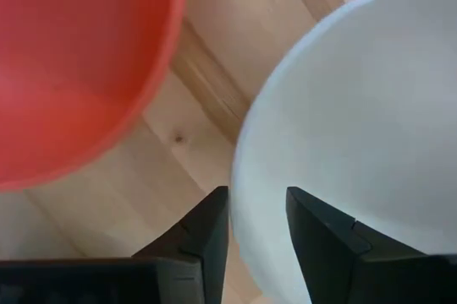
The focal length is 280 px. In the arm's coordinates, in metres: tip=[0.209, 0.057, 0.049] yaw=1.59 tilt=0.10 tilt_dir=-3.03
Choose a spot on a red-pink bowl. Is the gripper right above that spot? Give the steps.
Red-pink bowl: pixel (62, 76)
Spot straight below the gripper: (262, 183)
Gap right in the image ~ -0.109 m
Gap up in the image ~ 0.046 m
Image right, in the arm's axes = (cos(yaw), sin(yaw)) = (cos(1.59), sin(1.59)) = (-0.019, 1.000)
Image up, in the arm's axes = (-sin(yaw), cos(yaw)) = (-1.000, -0.019)
Move = gap right * image right + gap up * image up = -0.109 * (-0.019, 1.000) + 0.046 * (-1.000, -0.019) = (-0.044, -0.110) m
Goal = tip + move = (0.209, 0.057) + (-0.044, -0.110) = (0.165, -0.053) m
Length of the move = sqrt((-0.044)**2 + (-0.110)**2) = 0.118 m
Lined up (within 0.02 m)? 0.118 >= 0.02, so no
